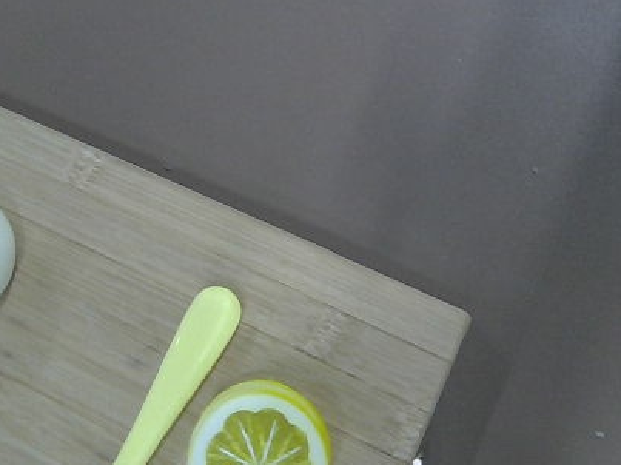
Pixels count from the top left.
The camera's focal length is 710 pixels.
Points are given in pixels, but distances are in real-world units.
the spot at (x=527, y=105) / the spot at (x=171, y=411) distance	203 mm
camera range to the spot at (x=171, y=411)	312 mm
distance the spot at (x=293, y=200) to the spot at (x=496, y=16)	125 mm
